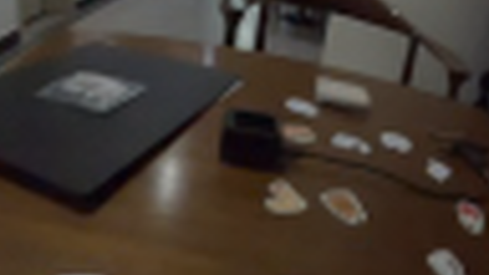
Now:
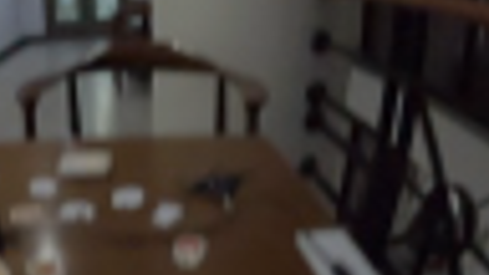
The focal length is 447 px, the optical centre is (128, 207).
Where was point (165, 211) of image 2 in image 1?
[436, 167]
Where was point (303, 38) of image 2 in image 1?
[487, 23]
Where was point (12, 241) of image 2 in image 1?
[292, 162]
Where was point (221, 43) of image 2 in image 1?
[410, 5]
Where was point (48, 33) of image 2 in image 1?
out of view
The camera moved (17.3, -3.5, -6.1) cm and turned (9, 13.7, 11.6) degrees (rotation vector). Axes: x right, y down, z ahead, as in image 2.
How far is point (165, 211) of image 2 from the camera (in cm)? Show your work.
Match in image 1: (436, 167)
Lens distortion: too large to triangulate
Estimated depth ≈ 52.1 cm
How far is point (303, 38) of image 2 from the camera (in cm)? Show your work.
Match in image 1: (487, 23)
Lens distortion: too large to triangulate
Estimated depth ≈ 142.0 cm
